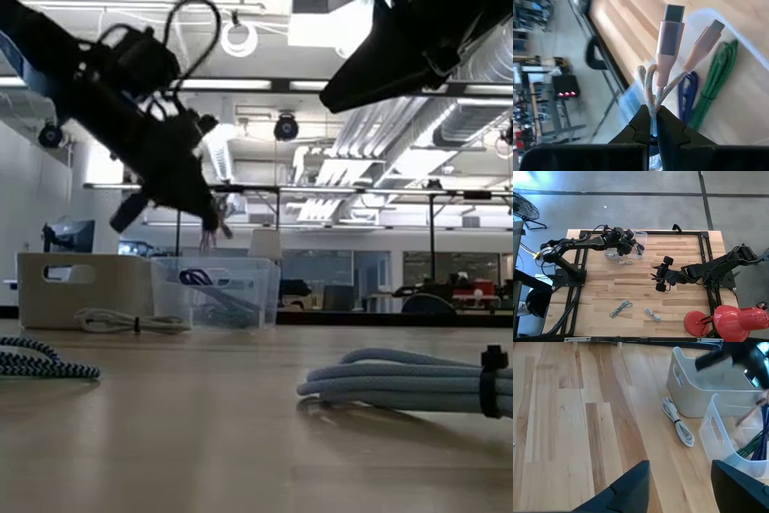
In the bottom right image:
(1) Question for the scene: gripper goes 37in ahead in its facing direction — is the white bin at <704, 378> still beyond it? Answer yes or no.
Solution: no
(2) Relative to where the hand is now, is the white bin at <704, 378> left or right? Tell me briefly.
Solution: To grasp the white bin at <704, 378>, the jaws have to slide right.
